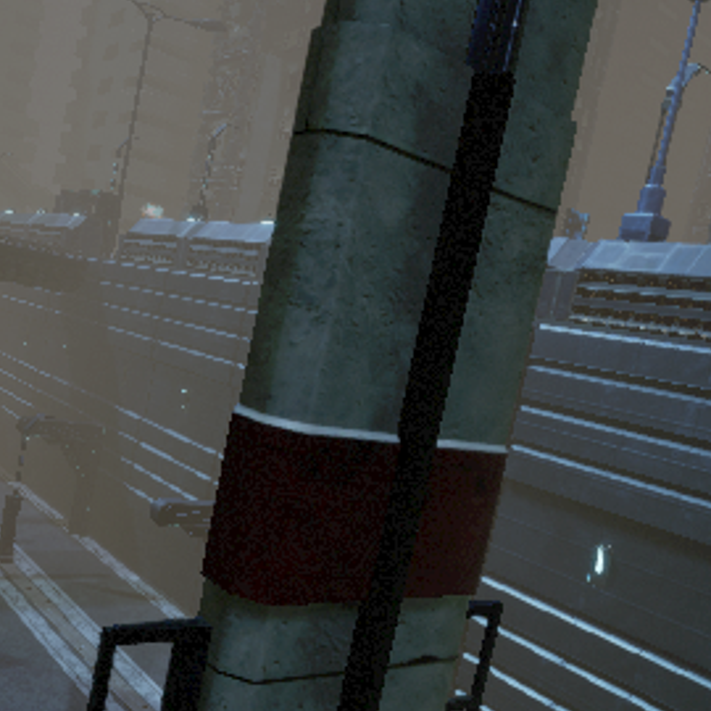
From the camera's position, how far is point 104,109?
76196mm

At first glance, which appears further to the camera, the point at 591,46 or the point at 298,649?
the point at 591,46

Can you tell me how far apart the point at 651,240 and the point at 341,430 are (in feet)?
52.2

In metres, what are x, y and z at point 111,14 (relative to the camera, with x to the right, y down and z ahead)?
(-22.47, -30.83, 77.69)

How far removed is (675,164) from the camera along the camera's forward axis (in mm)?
81462

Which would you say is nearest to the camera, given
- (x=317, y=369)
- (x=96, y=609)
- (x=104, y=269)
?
(x=317, y=369)

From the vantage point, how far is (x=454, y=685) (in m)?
20.0

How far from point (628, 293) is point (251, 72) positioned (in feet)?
133

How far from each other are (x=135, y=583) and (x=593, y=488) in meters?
19.7

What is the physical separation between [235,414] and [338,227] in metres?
1.35

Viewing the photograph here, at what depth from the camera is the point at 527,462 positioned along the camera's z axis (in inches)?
756

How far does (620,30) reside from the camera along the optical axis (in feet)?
250

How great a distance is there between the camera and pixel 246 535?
513cm

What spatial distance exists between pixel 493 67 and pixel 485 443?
2629 millimetres

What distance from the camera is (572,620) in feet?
58.5

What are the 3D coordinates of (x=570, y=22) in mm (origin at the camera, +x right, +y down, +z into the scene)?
(1468, -2295, 6143)

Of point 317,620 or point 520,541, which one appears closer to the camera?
point 317,620

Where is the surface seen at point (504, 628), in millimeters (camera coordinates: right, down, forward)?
(3353, 6299, 19203)

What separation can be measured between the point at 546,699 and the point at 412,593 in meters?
13.9

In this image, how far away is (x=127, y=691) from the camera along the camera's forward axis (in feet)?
73.4

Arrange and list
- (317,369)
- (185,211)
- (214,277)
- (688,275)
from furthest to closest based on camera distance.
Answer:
1. (185,211)
2. (214,277)
3. (688,275)
4. (317,369)

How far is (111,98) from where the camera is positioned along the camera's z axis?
74.8 m

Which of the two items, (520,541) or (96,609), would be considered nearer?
(520,541)
